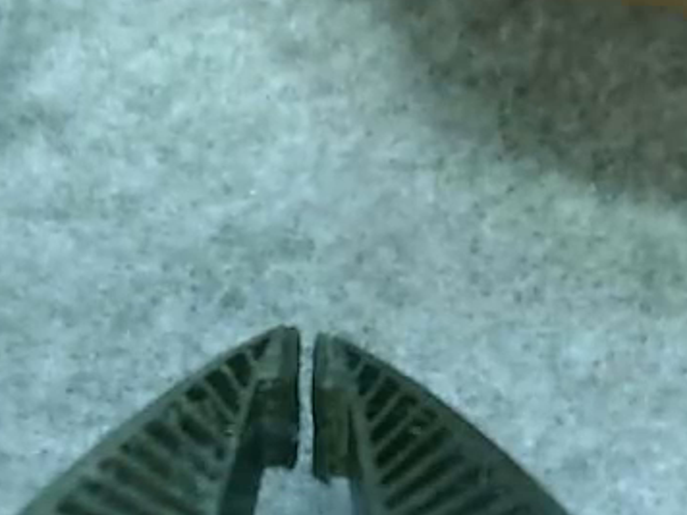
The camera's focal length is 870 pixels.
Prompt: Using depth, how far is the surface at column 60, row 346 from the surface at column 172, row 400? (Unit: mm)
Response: My estimate is 41 mm.

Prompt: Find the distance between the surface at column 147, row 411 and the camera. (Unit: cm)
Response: Its depth is about 11.0 cm.

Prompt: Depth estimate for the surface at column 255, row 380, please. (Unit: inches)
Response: The camera is 4.5 in from the surface at column 255, row 380.

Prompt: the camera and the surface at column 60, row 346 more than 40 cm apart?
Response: No

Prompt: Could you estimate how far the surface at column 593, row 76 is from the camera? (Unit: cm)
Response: Roughly 14.0 cm.

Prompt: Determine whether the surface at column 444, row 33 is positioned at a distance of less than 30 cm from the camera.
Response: Yes

